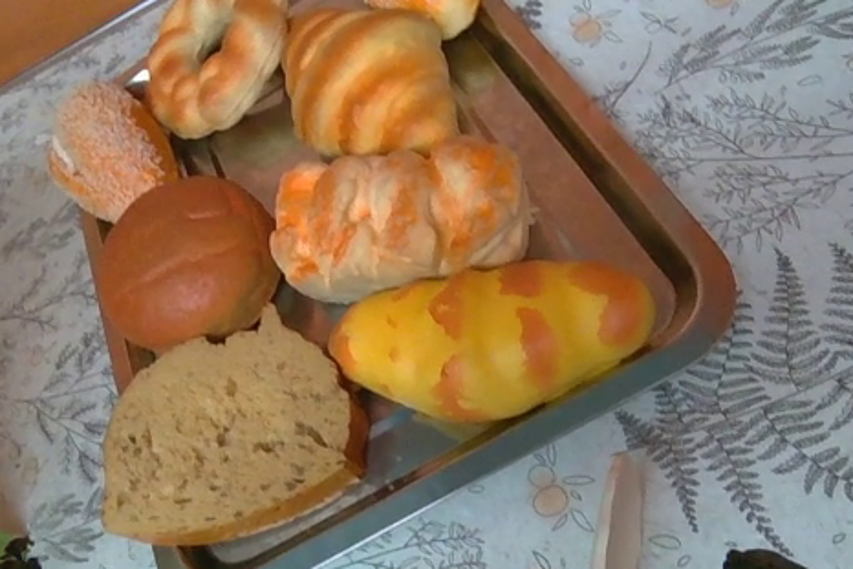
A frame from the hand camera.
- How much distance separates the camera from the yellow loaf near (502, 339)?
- about 25.0 centimetres
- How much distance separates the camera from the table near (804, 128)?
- about 27.7 centimetres
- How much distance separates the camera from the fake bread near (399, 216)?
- about 27.8 centimetres
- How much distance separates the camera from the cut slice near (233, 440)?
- about 29.2 centimetres
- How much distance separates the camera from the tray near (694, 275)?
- about 26.2 centimetres
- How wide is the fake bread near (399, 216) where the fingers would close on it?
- about 5.3 centimetres
